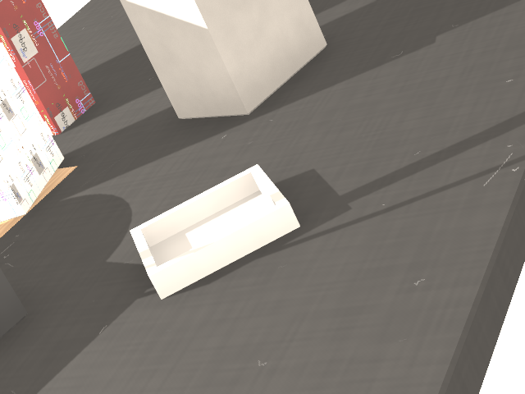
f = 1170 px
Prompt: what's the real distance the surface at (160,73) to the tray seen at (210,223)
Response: About 22.8 cm.

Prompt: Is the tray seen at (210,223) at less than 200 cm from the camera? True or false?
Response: true

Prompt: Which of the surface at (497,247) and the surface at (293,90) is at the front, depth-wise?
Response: The closer one is the surface at (497,247).

